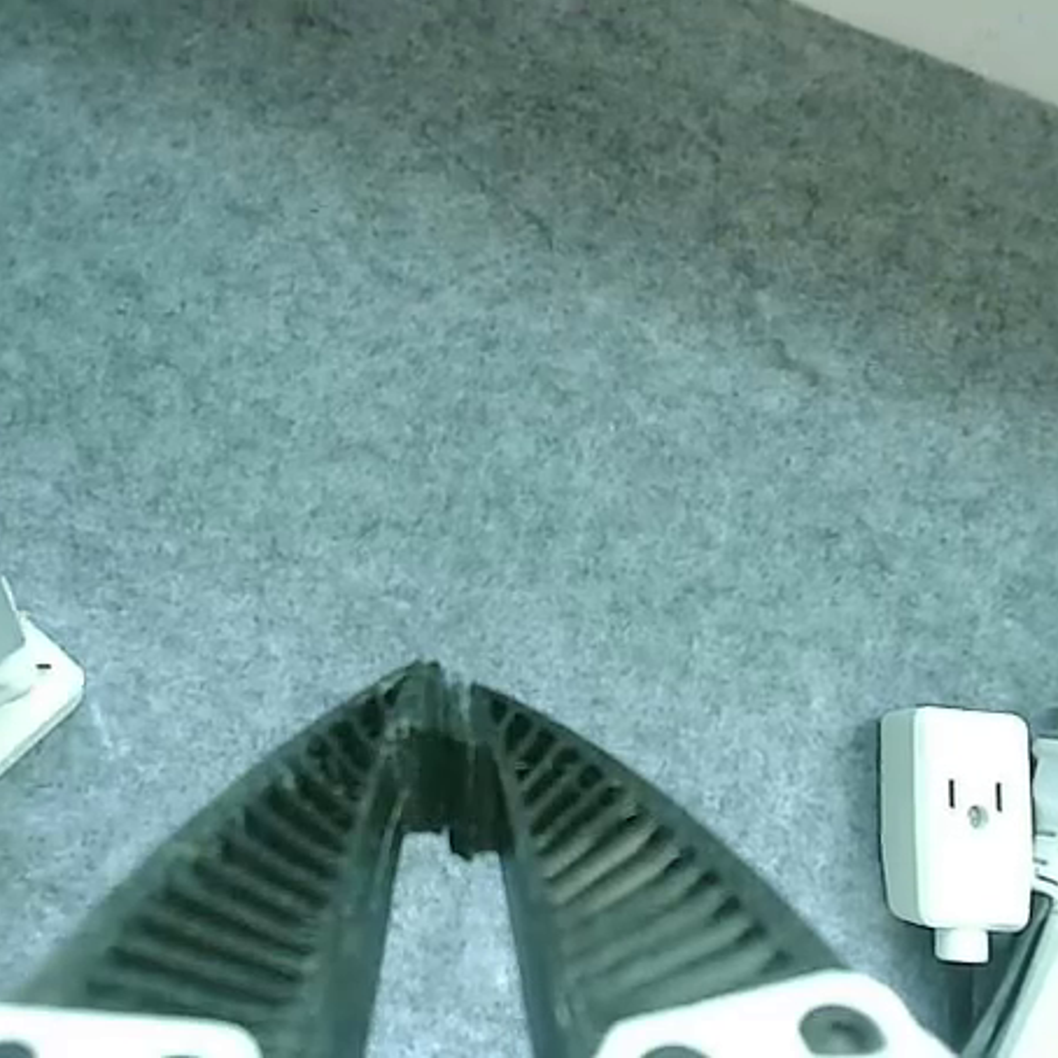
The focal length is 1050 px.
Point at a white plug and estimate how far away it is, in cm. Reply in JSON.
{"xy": [951, 767], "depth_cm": 24.2}
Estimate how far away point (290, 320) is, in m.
0.26
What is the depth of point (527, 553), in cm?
25.6
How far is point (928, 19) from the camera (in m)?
0.31
